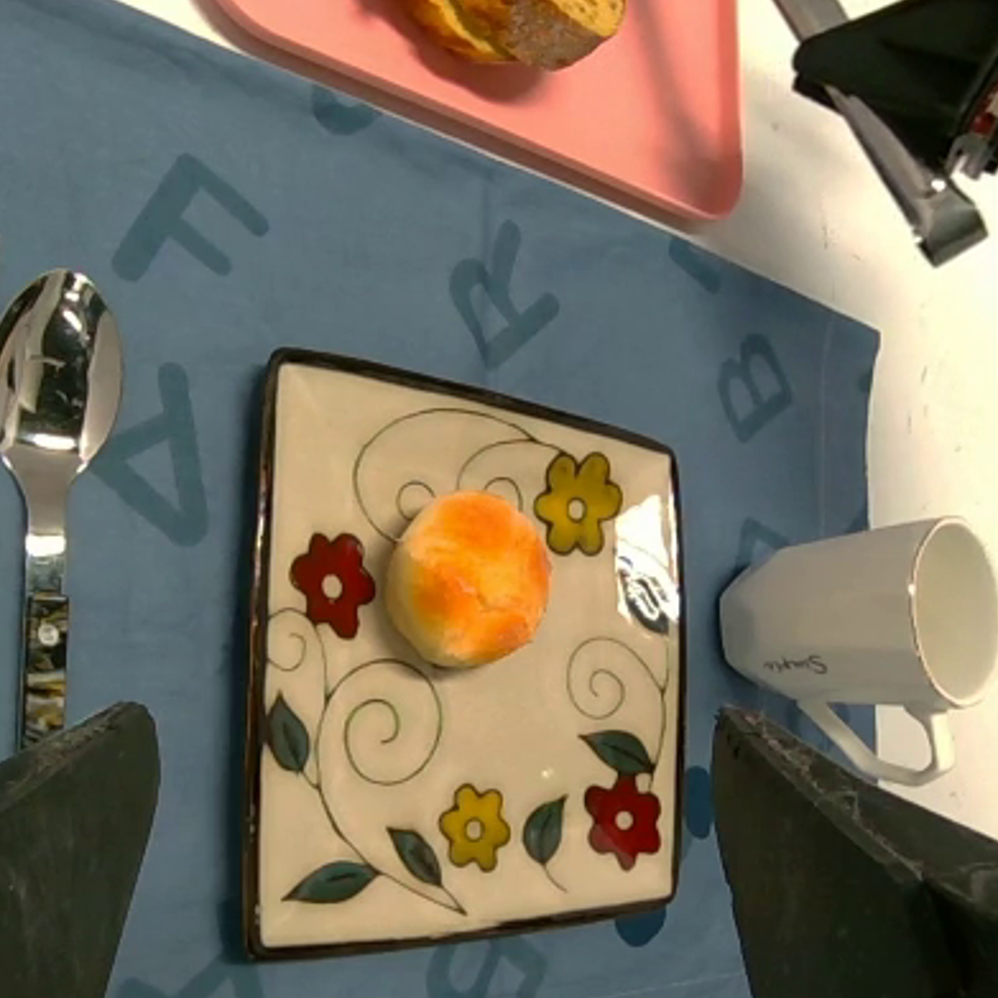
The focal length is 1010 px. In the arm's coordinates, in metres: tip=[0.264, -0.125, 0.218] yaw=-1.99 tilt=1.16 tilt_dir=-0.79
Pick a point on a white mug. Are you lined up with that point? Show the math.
White mug: pixel (874, 618)
Spot straight below the gripper: (31, 742)
Error right in the picture: about 0.315 m
Error up in the picture: about 0.055 m
Picture right, in the arm's axes = (cos(yaw), sin(yaw)) = (cos(-1.99), sin(-1.99)) = (-0.407, -0.913)
Picture up, in the arm's axes = (-sin(yaw), cos(yaw)) = (0.913, -0.407)
Move = error right * picture right + error up * picture up = 0.315 * (-0.407, -0.913) + 0.055 * (0.913, -0.407) = (-0.078, -0.310) m
Goal = tip + move = (0.264, -0.125) + (-0.078, -0.310) = (0.186, -0.435) m
Distance to move = sqrt((-0.078)^2 + (-0.310)^2) = 0.320 m
Lined up (within 0.02 m)? 0.320 >= 0.02, so no
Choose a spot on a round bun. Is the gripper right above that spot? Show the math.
Round bun: pixel (470, 570)
Spot straight below the gripper: (31, 742)
Error right in the picture: about 0.133 m
Error up in the picture: about 0.062 m
Picture right, in the arm's axes = (cos(yaw), sin(yaw)) = (cos(-1.99), sin(-1.99)) = (-0.407, -0.913)
Picture up, in the arm's axes = (-sin(yaw), cos(yaw)) = (0.913, -0.407)
Move = error right * picture right + error up * picture up = 0.133 * (-0.407, -0.913) + 0.062 * (0.913, -0.407) = (0.002, -0.147) m
Goal = tip + move = (0.264, -0.125) + (0.002, -0.147) = (0.266, -0.272) m
Distance to move = sqrt(0.002^2 + (-0.147)^2) = 0.147 m
Lined up (within 0.02 m)? 0.147 >= 0.02, so no
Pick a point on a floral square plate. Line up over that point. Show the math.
Floral square plate: pixel (430, 805)
Spot straight below the gripper: (31, 742)
Error right in the picture: about 0.145 m
Error up in the picture: about -0.023 m
Picture right, in the arm's axes = (cos(yaw), sin(yaw)) = (cos(-1.99), sin(-1.99)) = (-0.407, -0.913)
Picture up, in the arm's axes = (-sin(yaw), cos(yaw)) = (0.913, -0.407)
Move = error right * picture right + error up * picture up = 0.145 * (-0.407, -0.913) + (-0.023) * (0.913, -0.407) = (-0.080, -0.123) m
Goal = tip + move = (0.264, -0.125) + (-0.080, -0.123) = (0.184, -0.248) m
Distance to move = sqrt((-0.080)^2 + (-0.123)^2) = 0.147 m
Lined up already (within 0.02 m)? 0.147 >= 0.02, so no
